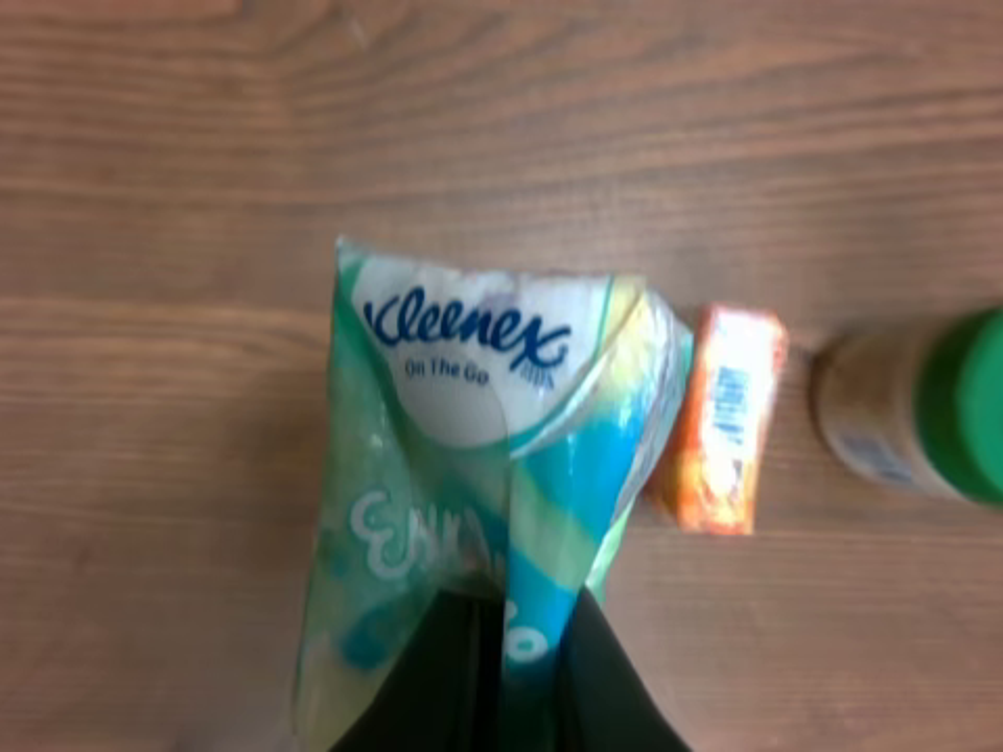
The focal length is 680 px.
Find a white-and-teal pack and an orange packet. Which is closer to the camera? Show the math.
White-and-teal pack: at (540, 452), depth ≈ 7.8 cm
Orange packet: at (703, 487), depth ≈ 22.4 cm
Depths: 7.8 < 22.4
Closer: white-and-teal pack
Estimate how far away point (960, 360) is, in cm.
20.2
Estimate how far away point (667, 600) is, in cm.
27.4
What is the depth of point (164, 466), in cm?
25.4
